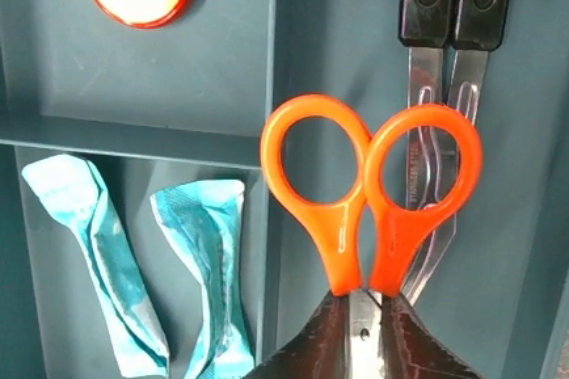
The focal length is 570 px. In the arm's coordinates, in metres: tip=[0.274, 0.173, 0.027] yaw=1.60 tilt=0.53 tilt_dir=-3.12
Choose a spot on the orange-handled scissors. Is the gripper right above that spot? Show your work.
Orange-handled scissors: at (329, 219)
Going straight down, the gripper lands at: (364, 299)
Error right in the image ~ -0.007 m
Error up in the image ~ 0.026 m
Image right, in the arm's axes = (cos(yaw), sin(yaw)) = (cos(1.60), sin(1.60)) = (-0.029, 1.000)
Image up, in the arm's axes = (-sin(yaw), cos(yaw)) = (-1.000, -0.029)
Move = error right * image right + error up * image up = -0.007 * (-0.029, 1.000) + 0.026 * (-1.000, -0.029) = (-0.026, -0.008) m
New position = tip + move = (0.274, 0.173) + (-0.026, -0.008) = (0.248, 0.165) m
Length of the move = sqrt((-0.026)**2 + (-0.008)**2) = 0.027 m
Lined up (within 0.02 m)? 0.027 >= 0.02, so no
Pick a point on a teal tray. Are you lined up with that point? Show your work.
Teal tray: at (39, 81)
Going straight down, the gripper lands at: (364, 299)
Error right in the image ~ -0.084 m
Error up in the image ~ 0.053 m
Image right, in the arm's axes = (cos(yaw), sin(yaw)) = (cos(1.60), sin(1.60)) = (-0.029, 1.000)
Image up, in the arm's axes = (-sin(yaw), cos(yaw)) = (-1.000, -0.029)
Move = error right * image right + error up * image up = -0.084 * (-0.029, 1.000) + 0.053 * (-1.000, -0.029) = (-0.051, -0.086) m
New position = tip + move = (0.274, 0.173) + (-0.051, -0.086) = (0.223, 0.087) m
Length of the move = sqrt((-0.051)**2 + (-0.086)**2) = 0.100 m
Lined up (within 0.02 m)? 0.100 >= 0.02, so no
